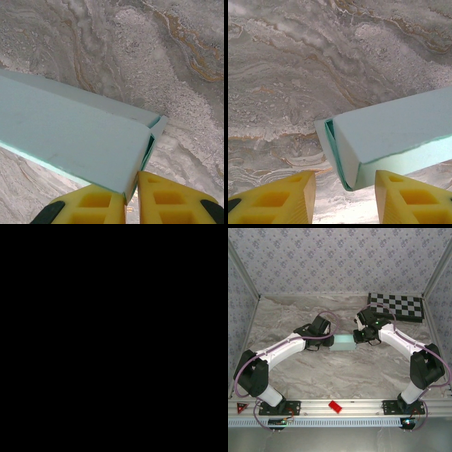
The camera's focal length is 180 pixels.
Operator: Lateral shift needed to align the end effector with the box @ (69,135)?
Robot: Left 2.9 centimeters.
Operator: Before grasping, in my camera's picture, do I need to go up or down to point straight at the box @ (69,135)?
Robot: Up.
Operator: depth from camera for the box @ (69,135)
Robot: 8.4 centimeters.
